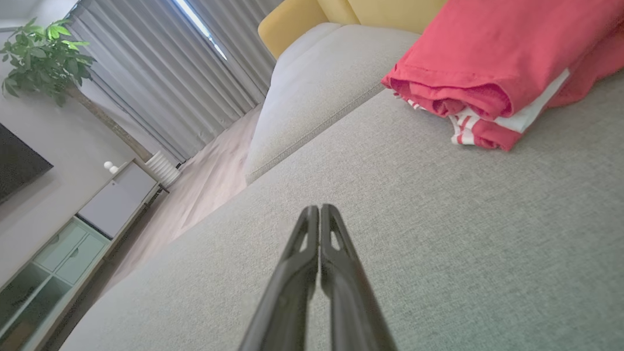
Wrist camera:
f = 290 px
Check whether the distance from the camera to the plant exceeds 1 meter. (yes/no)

Yes.

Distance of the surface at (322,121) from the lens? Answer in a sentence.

The surface at (322,121) appears at a camera distance of 0.62 meters.

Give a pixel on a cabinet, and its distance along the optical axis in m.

(76,233), 1.99 meters

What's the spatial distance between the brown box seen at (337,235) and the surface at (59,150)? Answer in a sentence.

I can't see the brown box here.

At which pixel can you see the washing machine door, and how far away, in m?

No washing machine door in view, so I can't say.

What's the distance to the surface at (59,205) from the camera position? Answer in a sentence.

The camera is separated from the surface at (59,205) by 2.33 meters.

